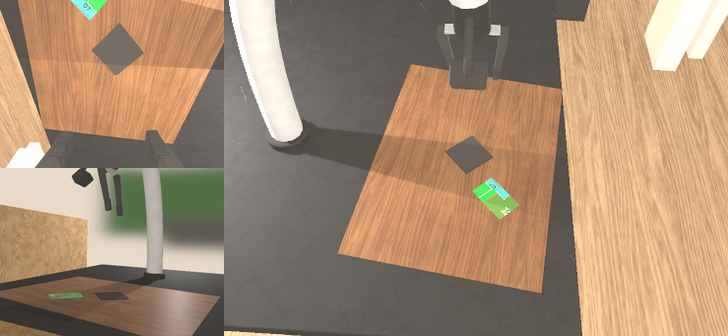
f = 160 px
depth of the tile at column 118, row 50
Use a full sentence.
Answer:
The picture puts the tile at column 118, row 50 at a depth of 31.9cm.
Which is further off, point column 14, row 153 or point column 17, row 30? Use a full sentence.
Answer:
In terms of distance to the camera, between point column 14, row 153 and point column 17, row 30 the larger belongs to point column 14, row 153.
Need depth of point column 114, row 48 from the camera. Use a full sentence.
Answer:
The camera sees point column 114, row 48 at a depth of 31.8cm.
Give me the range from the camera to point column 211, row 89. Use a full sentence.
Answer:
The z-distance from the camera to point column 211, row 89 is 35.5cm.
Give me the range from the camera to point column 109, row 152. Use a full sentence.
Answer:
From where the picture was taken, point column 109, row 152 is about 47.7cm away.
